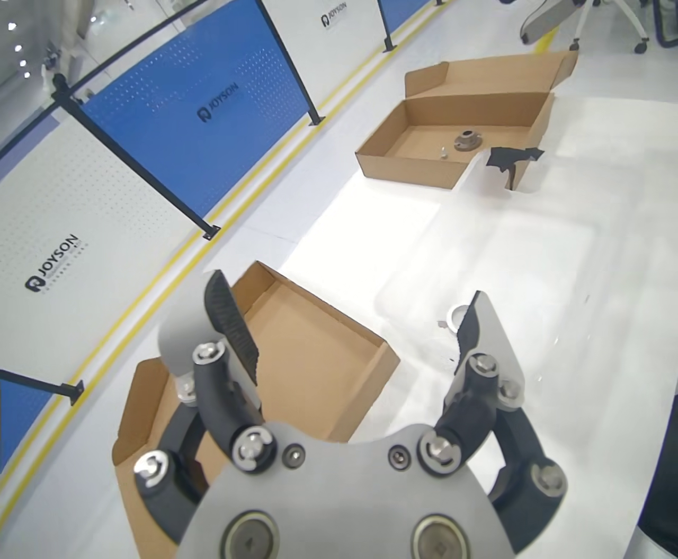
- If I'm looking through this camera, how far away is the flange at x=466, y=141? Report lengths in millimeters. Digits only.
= 500
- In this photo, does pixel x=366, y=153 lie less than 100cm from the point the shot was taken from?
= Yes
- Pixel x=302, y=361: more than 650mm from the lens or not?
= No
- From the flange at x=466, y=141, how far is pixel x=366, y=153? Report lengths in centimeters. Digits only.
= 20.7
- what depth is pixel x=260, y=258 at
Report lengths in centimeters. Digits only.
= 159.1
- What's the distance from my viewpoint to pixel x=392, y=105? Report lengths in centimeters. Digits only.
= 192.6
